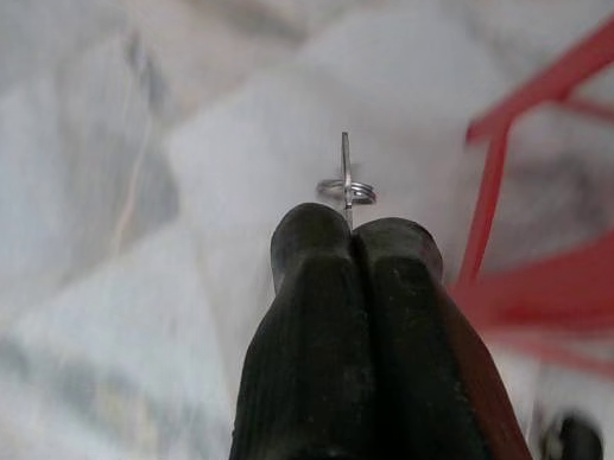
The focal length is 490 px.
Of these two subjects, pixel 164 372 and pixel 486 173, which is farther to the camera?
pixel 164 372

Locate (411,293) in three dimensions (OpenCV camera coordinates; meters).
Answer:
(0.014, 0.009, 0.066)

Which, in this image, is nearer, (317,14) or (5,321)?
(5,321)

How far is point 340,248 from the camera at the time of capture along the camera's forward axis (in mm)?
82

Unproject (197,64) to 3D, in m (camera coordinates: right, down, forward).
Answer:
(-0.174, -0.265, 0.761)

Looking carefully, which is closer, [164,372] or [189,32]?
[164,372]

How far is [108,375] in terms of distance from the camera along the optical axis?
0.673m

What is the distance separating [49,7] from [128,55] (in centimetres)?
18.2

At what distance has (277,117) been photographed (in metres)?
0.733

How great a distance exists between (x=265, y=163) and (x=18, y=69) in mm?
452

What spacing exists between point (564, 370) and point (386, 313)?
0.707 m

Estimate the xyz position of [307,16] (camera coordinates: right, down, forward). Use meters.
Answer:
(0.000, -0.356, 0.782)

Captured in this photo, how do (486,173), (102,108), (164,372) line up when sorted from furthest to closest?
(102,108)
(164,372)
(486,173)

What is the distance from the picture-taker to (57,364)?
67.8 cm

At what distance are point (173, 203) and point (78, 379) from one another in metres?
0.275

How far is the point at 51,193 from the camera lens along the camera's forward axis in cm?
72.3

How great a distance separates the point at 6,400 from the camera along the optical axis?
67.4cm

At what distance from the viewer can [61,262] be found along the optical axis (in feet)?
2.305

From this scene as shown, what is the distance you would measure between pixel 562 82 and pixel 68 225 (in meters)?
0.667

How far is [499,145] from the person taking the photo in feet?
1.951

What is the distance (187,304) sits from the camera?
26.93 inches

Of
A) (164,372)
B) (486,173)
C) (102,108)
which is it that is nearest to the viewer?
(486,173)

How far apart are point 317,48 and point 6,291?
0.593 metres
